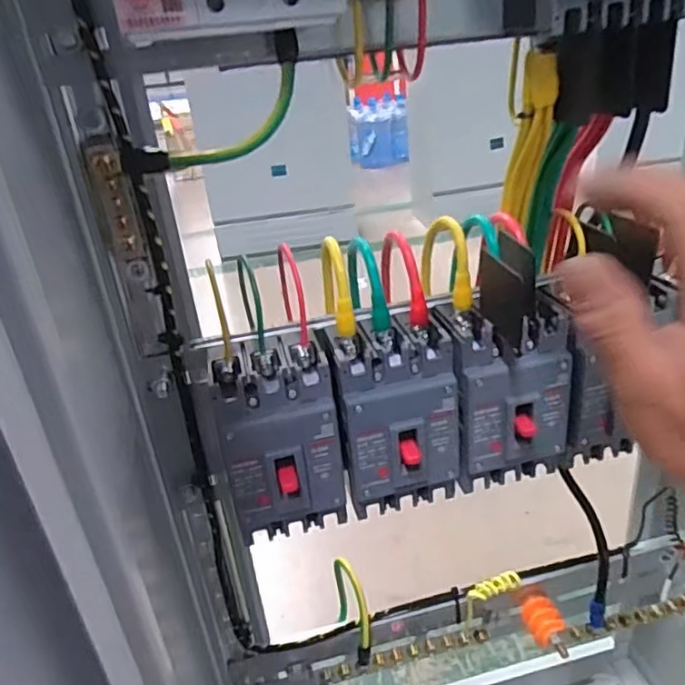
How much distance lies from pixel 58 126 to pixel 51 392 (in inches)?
8.72

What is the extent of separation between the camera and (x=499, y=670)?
37.08 inches

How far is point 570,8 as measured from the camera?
1.058 ft

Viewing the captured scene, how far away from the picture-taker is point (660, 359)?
0.812 feet

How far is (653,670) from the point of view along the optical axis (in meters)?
0.92

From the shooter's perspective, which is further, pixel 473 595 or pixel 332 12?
pixel 473 595

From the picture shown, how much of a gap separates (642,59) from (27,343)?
0.36 meters

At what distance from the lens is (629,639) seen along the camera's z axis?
0.97m

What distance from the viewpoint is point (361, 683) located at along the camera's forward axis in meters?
0.97

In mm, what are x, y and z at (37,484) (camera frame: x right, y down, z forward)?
(-87, 41, 175)

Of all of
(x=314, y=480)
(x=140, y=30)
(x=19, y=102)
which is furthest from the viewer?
(x=314, y=480)

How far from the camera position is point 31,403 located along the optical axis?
0.557 ft

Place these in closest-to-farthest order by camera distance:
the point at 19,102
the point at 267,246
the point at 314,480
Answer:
the point at 19,102 < the point at 314,480 < the point at 267,246

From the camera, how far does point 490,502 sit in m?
1.25

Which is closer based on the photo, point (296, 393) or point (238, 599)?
point (296, 393)

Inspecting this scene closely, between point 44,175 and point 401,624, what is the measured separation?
0.50 meters

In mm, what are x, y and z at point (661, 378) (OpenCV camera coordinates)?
(130, 15, 249)

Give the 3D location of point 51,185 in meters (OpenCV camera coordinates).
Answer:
(-0.164, -0.088, 0.344)

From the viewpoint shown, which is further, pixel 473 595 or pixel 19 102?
pixel 473 595

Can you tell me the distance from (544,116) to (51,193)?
292mm

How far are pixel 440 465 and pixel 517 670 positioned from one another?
69.4cm

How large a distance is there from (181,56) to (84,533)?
275 mm

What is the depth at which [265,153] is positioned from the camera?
9.332ft
